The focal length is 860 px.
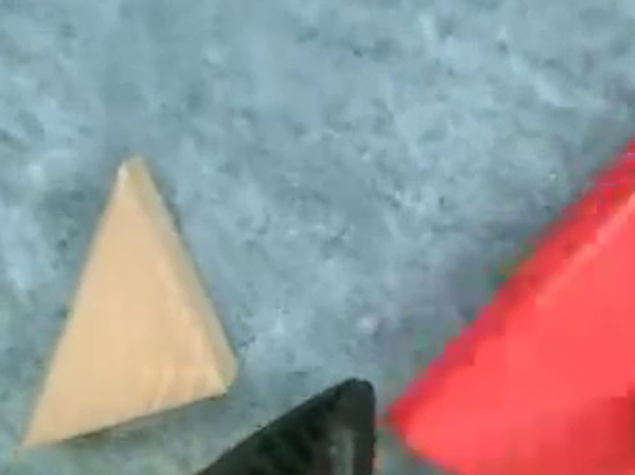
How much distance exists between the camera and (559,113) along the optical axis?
114mm

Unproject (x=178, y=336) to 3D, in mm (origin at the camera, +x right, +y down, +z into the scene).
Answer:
(-19, 14, 125)

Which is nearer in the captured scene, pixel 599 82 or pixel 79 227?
pixel 599 82

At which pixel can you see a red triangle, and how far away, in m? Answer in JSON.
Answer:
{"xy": [605, 338], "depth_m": 0.110}

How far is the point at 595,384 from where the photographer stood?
0.113 metres

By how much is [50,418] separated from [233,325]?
0.096 feet

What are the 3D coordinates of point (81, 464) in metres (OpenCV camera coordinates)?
(-0.039, 0.037, 0.149)

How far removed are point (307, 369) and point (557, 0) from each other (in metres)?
0.066

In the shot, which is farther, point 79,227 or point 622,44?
point 79,227

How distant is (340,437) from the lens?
0.355ft

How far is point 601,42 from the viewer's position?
0.359 ft

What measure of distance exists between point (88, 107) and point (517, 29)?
0.195 ft

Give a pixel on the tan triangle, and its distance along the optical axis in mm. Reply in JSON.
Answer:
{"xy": [134, 313], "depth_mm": 125}

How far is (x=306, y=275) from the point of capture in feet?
0.423

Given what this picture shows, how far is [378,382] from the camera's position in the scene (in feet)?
0.441

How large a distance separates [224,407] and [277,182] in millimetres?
40

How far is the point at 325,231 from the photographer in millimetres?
126

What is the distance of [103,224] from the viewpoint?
121 millimetres
